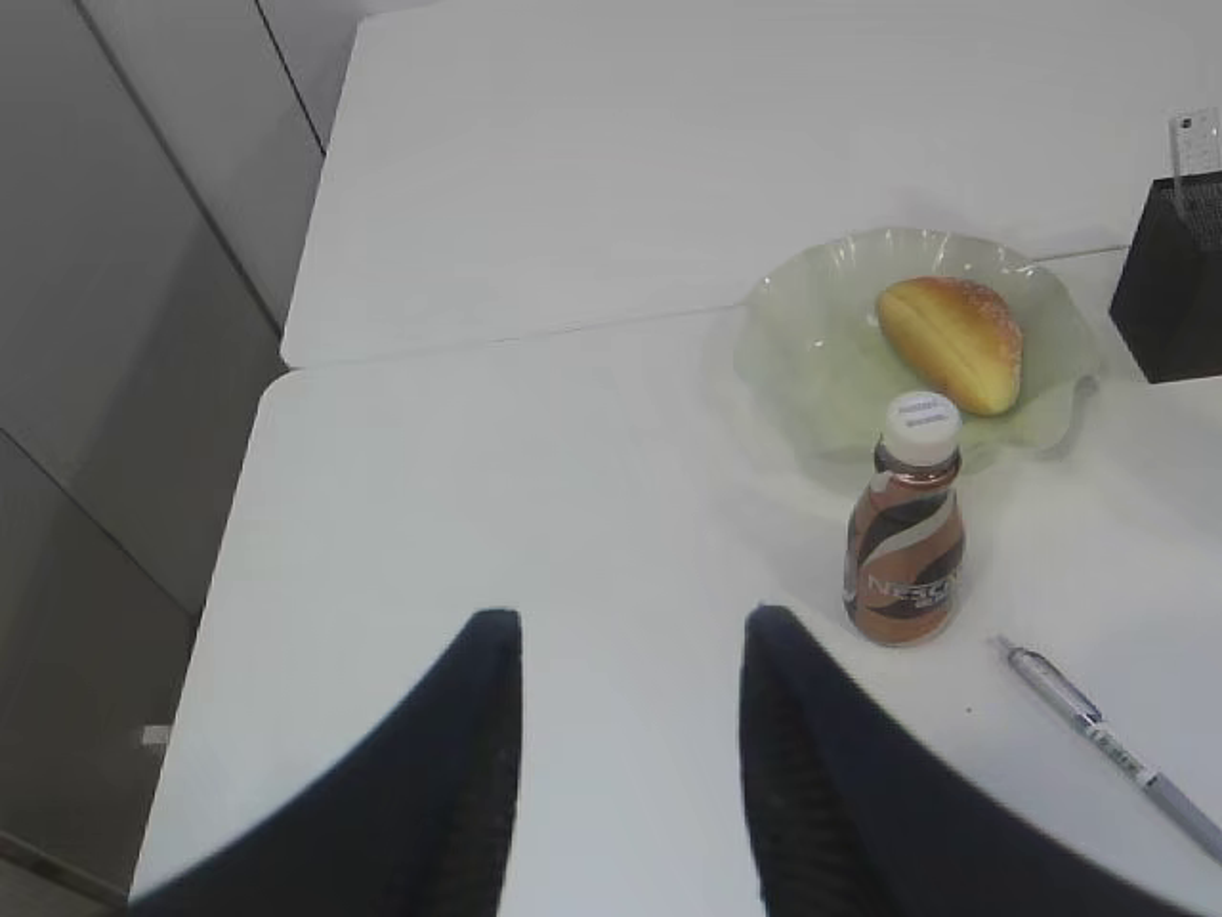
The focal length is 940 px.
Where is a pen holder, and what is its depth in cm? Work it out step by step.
Position in the image: (1169, 295)
Edges: (1165, 180), (1165, 381)
Apparent size = 381 - 180 = 201 px
Real size ~ 12.4 cm
Depth = focal length * real size / apparent size = 940 * 12.4 / 201 = 58.0 cm
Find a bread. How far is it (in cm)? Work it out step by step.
Position in the image: (951, 329)
Edges: (901, 281), (1018, 391)
Apparent size = sqrt((1018 - 901)**2 + (391 - 281)**2) = 161 px
Real size ~ 10.3 cm
Depth = focal length * real size / apparent size = 940 * 10.3 / 161 = 60.1 cm
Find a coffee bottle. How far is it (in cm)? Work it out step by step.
Position in the image: (905, 526)
Edges: (853, 514), (961, 522)
Apparent size = sqrt((961 - 853)**2 + (522 - 514)**2) = 108 px
Real size ~ 5.0 cm
Depth = focal length * real size / apparent size = 940 * 5.0 / 108 = 43.5 cm
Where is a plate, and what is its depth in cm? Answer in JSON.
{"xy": [821, 371], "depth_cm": 64.7}
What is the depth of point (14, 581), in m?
1.024
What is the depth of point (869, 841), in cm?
7.0
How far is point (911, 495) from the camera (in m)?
0.425
